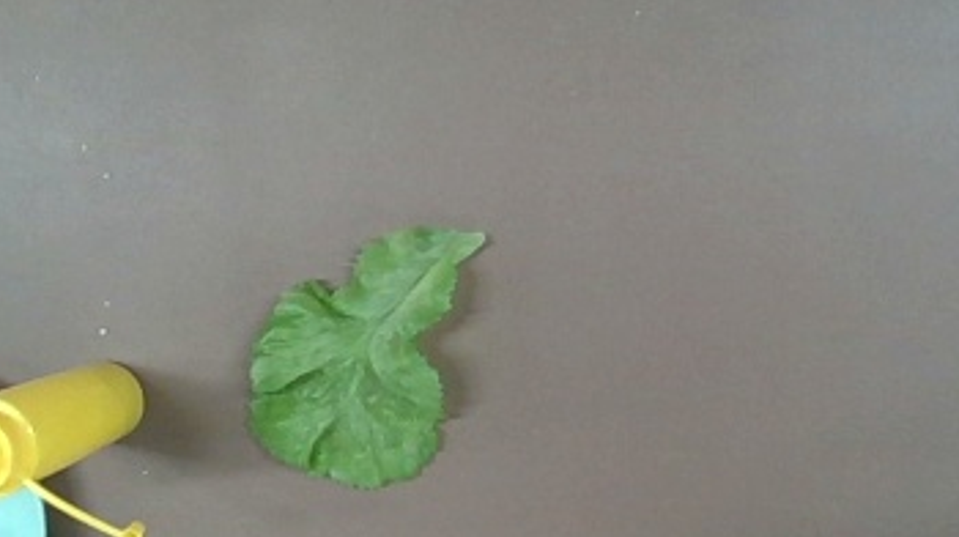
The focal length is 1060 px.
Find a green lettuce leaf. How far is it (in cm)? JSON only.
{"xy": [346, 393], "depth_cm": 59.9}
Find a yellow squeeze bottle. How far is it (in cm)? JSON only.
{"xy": [23, 434], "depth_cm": 48.0}
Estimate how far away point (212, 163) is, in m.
0.601
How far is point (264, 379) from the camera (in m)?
0.597
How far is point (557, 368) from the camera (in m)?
0.604
